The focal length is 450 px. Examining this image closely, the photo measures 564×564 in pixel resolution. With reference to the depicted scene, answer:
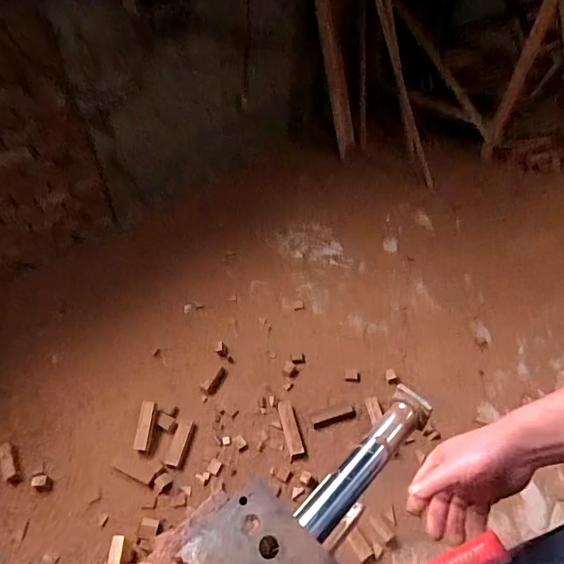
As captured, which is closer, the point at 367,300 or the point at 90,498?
the point at 90,498

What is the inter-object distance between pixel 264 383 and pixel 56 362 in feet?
2.450

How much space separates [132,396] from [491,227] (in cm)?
167.3

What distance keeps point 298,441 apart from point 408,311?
62.6cm

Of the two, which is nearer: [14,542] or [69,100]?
[14,542]

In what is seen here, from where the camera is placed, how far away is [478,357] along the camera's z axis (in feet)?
4.976

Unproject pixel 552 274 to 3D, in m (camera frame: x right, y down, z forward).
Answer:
(1.308, -0.037, 2.154)

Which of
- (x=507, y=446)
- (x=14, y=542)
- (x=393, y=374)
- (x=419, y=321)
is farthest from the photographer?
(x=419, y=321)

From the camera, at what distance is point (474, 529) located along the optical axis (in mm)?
497

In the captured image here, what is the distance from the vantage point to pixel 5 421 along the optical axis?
1.372 metres

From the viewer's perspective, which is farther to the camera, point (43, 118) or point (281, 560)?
point (43, 118)

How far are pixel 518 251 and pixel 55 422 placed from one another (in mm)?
2030

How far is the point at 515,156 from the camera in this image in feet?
7.025

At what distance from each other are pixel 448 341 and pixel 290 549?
4.218 ft

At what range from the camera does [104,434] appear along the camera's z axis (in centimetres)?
130.3

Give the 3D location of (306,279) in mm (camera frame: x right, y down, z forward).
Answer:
(99, -10, 1799)

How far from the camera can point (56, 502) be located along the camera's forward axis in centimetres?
122.3

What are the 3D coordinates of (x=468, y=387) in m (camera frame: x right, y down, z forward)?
(0.609, 0.344, 1.462)

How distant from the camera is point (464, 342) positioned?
154.8 cm

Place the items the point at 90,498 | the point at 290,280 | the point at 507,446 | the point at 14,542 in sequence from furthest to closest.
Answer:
1. the point at 290,280
2. the point at 90,498
3. the point at 14,542
4. the point at 507,446

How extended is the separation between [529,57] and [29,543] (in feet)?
8.070

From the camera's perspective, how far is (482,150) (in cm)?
204.0

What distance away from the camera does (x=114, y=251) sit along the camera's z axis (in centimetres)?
204.9
